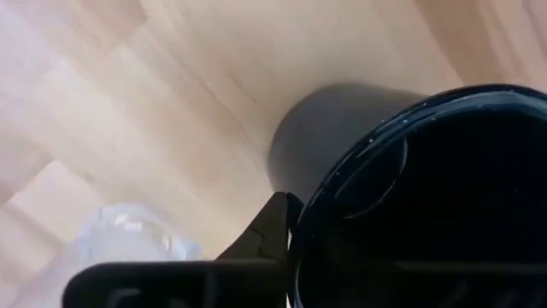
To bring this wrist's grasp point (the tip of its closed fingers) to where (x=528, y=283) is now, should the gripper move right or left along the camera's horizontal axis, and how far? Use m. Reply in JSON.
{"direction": "right", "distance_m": 0.023}

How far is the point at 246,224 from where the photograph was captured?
0.598 ft

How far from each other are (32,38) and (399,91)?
19.1cm

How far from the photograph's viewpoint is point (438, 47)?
0.155m

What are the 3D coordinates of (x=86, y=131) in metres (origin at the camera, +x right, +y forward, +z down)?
(-0.100, 0.150, -0.013)

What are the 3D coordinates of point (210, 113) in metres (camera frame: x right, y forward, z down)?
(-0.034, 0.154, -0.023)

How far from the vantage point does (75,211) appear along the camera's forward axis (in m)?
0.166

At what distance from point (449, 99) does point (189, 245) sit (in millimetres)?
167

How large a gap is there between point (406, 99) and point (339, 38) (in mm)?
54

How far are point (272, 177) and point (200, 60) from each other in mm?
78

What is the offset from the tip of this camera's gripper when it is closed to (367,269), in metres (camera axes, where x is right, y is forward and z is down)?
(0.006, -0.059, 0.002)

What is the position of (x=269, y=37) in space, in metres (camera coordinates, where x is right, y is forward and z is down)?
(-0.001, 0.143, -0.061)

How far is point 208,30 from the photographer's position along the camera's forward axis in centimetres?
13.9

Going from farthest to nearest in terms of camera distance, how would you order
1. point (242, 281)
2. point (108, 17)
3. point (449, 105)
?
point (108, 17), point (449, 105), point (242, 281)

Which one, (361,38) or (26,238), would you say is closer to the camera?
(361,38)

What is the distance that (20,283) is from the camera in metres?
0.180

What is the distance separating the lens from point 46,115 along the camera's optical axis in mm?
145

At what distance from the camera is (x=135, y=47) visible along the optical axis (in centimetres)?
13.8

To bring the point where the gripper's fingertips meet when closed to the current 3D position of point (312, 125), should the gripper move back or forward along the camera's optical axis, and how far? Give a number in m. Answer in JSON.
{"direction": "forward", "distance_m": 0.053}

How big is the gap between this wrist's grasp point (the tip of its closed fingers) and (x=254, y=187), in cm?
6.8

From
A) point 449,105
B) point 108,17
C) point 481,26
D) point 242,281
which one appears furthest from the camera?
point 481,26

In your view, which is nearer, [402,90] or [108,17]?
[108,17]

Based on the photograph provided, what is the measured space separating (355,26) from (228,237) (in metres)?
0.146

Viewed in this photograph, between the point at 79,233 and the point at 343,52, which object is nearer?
the point at 343,52

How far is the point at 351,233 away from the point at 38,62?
0.163 m

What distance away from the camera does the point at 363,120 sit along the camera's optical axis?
0.165m

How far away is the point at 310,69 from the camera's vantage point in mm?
151
